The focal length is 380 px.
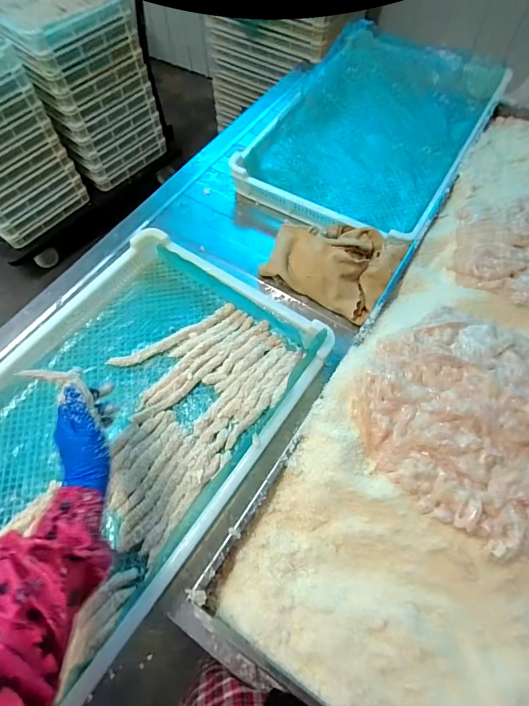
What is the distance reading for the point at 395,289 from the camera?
58.9 cm

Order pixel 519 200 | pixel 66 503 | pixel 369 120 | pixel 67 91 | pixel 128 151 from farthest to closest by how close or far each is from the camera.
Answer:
1. pixel 128 151
2. pixel 67 91
3. pixel 369 120
4. pixel 519 200
5. pixel 66 503

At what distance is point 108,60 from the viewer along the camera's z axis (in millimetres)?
1453

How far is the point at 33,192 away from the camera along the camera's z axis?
1553mm

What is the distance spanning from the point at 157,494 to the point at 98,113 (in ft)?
5.42

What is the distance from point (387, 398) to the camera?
0.48 meters

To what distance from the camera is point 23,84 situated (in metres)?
1.29

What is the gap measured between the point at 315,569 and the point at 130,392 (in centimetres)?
35.7

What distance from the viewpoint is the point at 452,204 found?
68.8 cm

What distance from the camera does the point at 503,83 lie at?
2.831 feet

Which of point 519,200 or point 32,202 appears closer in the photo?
point 519,200

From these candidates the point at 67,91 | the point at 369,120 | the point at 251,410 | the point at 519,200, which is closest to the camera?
the point at 251,410

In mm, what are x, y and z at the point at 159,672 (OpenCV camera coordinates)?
(-304, 925, 1110)

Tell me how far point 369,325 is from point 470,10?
184.6 centimetres

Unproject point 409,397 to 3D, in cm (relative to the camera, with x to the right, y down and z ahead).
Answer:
(17.8, 5.5, 47.0)

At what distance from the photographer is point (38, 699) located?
283mm

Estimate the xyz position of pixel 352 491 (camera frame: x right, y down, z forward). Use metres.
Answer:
(0.102, 0.160, 0.442)

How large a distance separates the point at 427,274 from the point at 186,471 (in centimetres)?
47.3

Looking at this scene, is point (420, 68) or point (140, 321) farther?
point (420, 68)

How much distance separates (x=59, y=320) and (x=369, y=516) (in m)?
0.53

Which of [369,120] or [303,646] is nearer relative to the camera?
[303,646]

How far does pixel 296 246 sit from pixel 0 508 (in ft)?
1.93

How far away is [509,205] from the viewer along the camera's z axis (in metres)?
0.61
